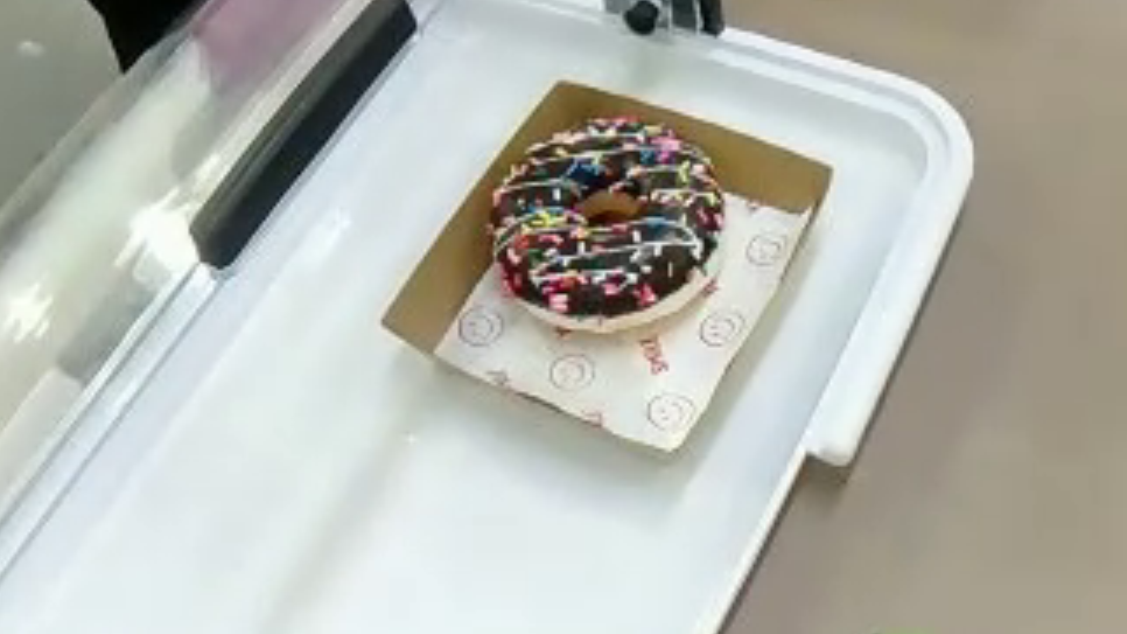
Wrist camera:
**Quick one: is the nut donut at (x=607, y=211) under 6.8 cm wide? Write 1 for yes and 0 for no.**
0

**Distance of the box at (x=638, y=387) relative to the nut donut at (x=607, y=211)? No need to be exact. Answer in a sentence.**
The estimated distance from the box at (x=638, y=387) to the nut donut at (x=607, y=211) is 7 cm.

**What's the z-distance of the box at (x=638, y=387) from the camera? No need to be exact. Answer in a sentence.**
The camera is separated from the box at (x=638, y=387) by 47 cm.

